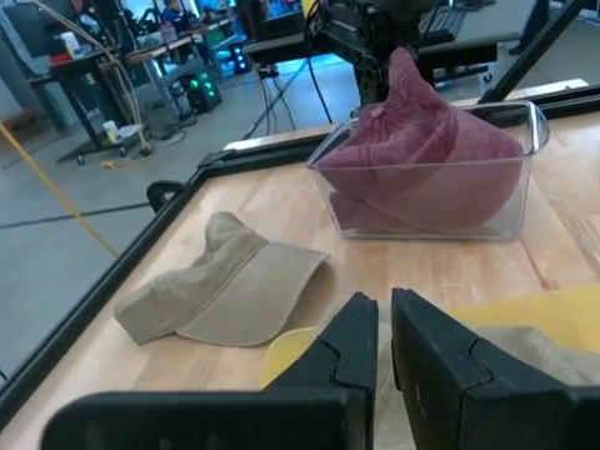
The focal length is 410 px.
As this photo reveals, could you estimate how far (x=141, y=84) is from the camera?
4.561 m

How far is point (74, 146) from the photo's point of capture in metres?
4.555

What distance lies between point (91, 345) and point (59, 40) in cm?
438.7

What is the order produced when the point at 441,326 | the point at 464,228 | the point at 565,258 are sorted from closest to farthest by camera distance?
1. the point at 441,326
2. the point at 565,258
3. the point at 464,228

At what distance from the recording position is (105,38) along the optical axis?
13.364 feet

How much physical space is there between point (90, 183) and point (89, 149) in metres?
0.734

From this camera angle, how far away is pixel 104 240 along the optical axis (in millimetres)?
2753

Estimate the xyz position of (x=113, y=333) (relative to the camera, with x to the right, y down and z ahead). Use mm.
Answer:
(-205, 120, 468)

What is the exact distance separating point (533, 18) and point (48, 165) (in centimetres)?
495.5

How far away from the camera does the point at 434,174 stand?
1.272ft

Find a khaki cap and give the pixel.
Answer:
(539, 356)

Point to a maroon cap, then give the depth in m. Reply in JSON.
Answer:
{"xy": [420, 158], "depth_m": 0.395}

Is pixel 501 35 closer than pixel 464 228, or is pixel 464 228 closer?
pixel 464 228

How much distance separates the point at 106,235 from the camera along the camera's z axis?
2810 millimetres

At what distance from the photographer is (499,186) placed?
379 mm

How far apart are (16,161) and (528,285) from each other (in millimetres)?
5901

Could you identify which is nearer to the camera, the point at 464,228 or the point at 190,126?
the point at 464,228

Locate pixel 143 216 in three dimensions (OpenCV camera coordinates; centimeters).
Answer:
(-107.2, -5.4, 291.6)

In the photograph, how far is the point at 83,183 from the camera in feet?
12.885
